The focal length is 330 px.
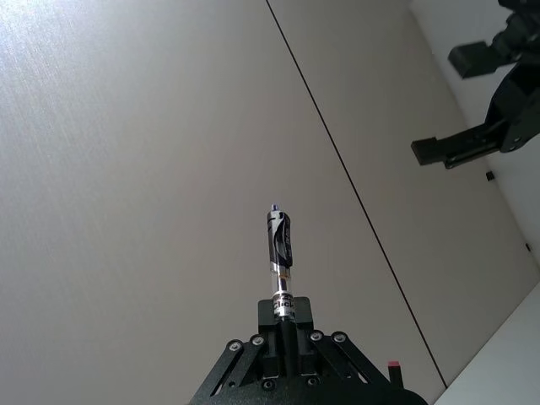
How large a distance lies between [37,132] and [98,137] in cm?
5.9

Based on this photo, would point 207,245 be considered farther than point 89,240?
Yes

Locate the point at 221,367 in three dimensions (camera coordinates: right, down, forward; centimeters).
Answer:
(-2.1, 7.2, 14.0)

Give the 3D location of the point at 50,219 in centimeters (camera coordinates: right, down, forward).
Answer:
(-22.9, 2.3, 34.1)

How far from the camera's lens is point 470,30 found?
675 millimetres

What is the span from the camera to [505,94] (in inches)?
8.41

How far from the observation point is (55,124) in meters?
0.369

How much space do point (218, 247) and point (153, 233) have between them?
0.080 m

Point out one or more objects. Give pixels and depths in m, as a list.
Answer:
- pen (278, 245): 0.177 m

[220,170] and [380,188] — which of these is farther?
[380,188]

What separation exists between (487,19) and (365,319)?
61.8 cm

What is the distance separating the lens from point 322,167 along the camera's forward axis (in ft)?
1.738

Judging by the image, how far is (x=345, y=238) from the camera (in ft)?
1.672

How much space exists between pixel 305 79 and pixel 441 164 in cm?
33.5

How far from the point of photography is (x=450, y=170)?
0.679m

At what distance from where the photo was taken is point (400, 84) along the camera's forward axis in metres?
0.683

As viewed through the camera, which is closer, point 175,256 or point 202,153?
point 175,256

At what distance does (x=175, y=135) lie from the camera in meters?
0.432
